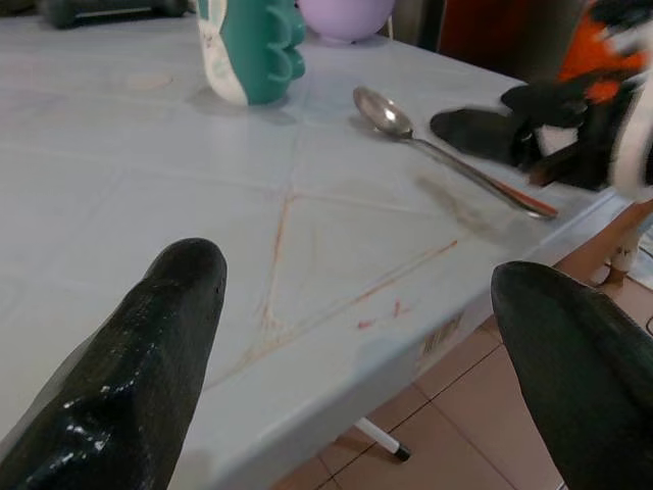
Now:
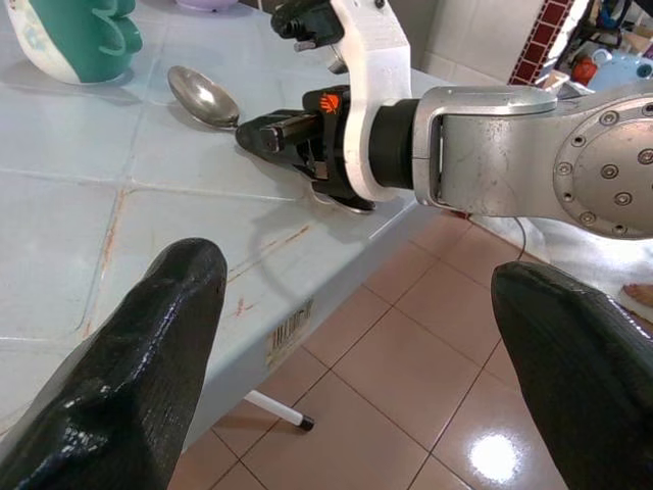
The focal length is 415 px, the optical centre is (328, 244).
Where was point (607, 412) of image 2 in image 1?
on the gripper
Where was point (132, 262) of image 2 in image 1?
[298, 259]
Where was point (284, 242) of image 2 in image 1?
[434, 254]
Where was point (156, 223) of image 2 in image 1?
[317, 227]
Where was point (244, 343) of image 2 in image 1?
[402, 343]
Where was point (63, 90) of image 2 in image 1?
[234, 112]
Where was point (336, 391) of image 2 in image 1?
[435, 425]
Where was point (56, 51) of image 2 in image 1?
[235, 79]
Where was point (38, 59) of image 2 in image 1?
[219, 86]
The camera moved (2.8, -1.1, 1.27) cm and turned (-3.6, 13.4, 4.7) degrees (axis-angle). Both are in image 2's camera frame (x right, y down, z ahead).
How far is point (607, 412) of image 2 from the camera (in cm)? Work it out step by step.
In image 1: it moves with the camera, so can't triangulate
Depth by eye ≈ 6.2 cm
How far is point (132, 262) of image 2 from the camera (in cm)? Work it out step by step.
In image 1: (298, 259)
Lens distortion: small
With the camera's turn undone = (298, 259) rotated by (3.6, -13.4, -4.7) degrees = (197, 240)
Shift in x = 197 − 132 = 65 px
Pixels from centre = 197 − 328 = -131 px
Depth = (focal length × move right − pixels from centre × move ahead) ÷ shift = (415 × 2.8 − (-131) × 1.27) ÷ 65 = (1162 − (-166.37)) ÷ 65 = 1328.37 ÷ 65 = 20.4 cm
